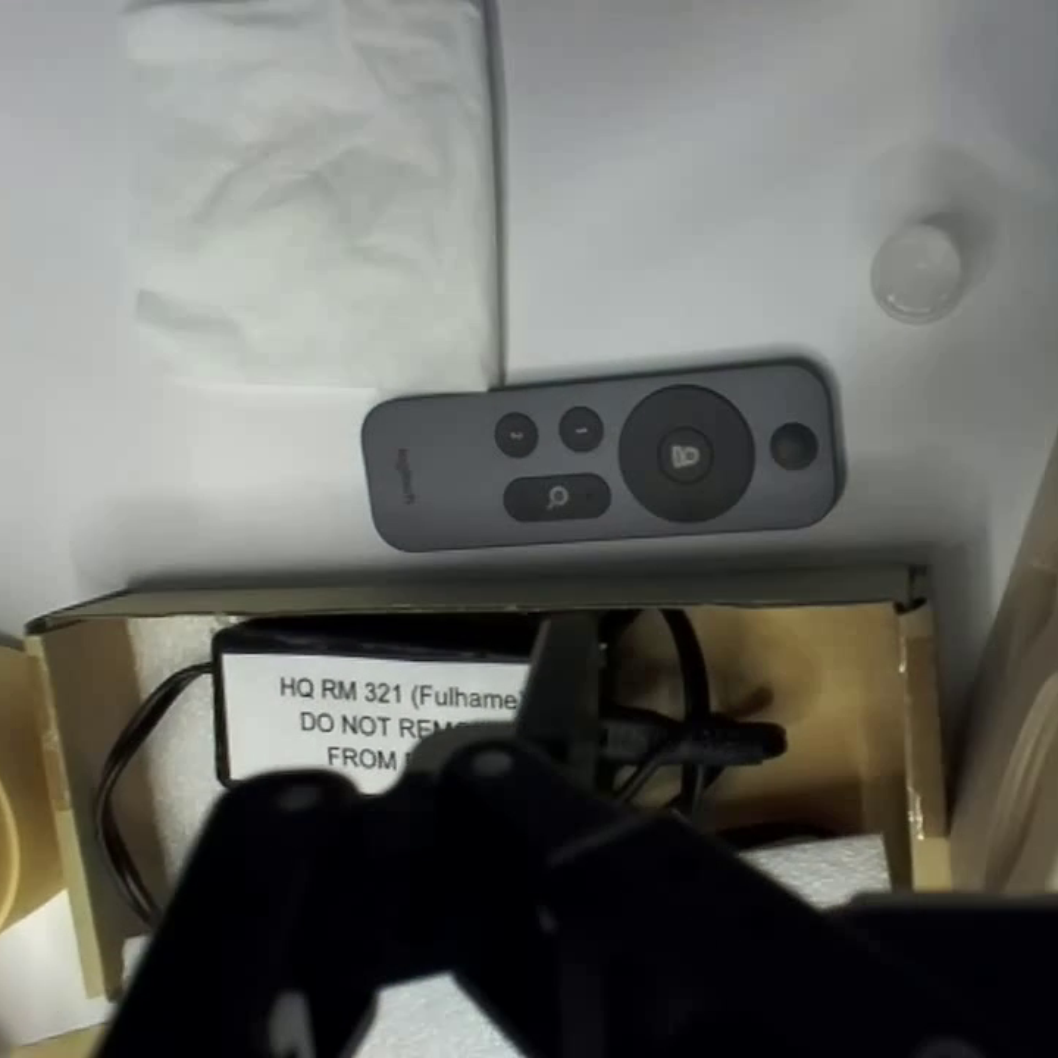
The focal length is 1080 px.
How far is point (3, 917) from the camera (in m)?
0.331
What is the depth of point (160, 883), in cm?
36.4
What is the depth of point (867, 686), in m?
0.305
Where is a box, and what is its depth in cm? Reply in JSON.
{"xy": [816, 634], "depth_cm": 30.5}
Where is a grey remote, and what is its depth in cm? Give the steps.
Pixel: (698, 450)
Opposite edges: (369, 484), (836, 440)
Size in pixels = sqrt((836 - 369)^2 + (484 - 440)^2) = 469 px
Real size: about 14.0 cm
Distance from the camera = focal length * real size / size in pixels = 1080 * 14.0 / 469 = 32.2 cm
